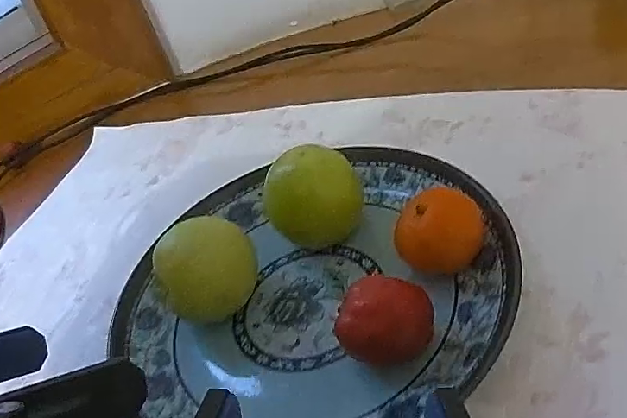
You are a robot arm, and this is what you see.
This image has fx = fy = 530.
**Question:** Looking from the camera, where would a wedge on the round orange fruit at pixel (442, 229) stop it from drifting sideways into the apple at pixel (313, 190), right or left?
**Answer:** Left

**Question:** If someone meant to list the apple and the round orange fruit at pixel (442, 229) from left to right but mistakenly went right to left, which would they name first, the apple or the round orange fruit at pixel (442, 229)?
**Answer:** The round orange fruit

